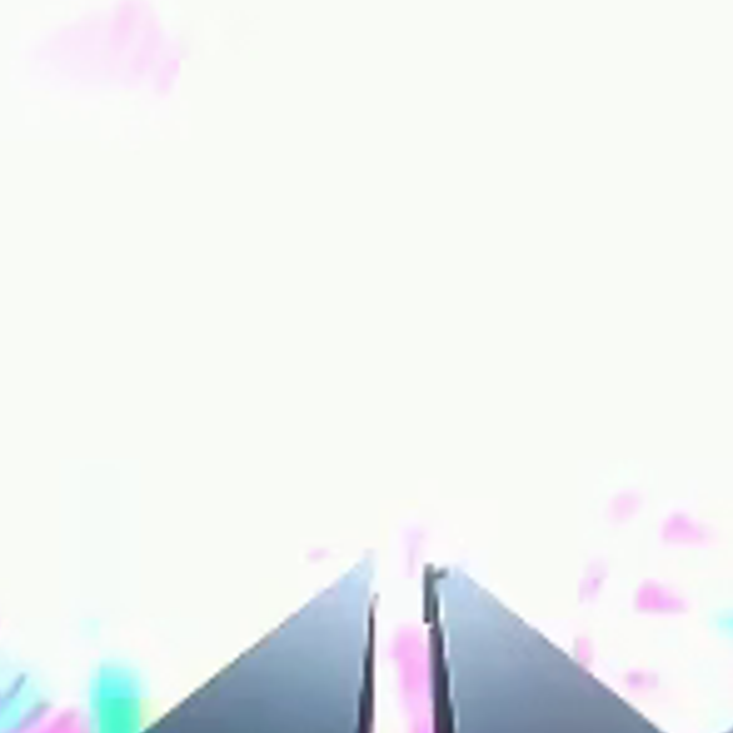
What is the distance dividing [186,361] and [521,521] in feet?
0.363

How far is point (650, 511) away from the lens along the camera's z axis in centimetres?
35.5

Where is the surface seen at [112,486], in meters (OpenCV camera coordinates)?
(-0.078, 0.037, 0.370)

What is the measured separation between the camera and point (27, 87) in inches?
12.71

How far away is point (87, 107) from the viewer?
323mm

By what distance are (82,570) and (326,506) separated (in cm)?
8.4

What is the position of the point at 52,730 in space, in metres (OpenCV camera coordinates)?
(-0.108, 0.125, 0.408)

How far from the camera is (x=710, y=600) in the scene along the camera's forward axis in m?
0.364

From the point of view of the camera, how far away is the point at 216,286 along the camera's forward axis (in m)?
0.339

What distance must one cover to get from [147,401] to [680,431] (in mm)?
156

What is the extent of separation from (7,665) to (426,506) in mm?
155

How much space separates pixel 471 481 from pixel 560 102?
0.376ft

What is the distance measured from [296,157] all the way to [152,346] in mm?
72

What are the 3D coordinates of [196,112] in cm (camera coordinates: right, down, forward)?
(-4.5, -6.7, 32.0)

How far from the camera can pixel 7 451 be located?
1.210ft

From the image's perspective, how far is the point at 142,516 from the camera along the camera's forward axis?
373 millimetres

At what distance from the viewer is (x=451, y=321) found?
13.25 inches

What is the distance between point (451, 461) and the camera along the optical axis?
13.98 inches
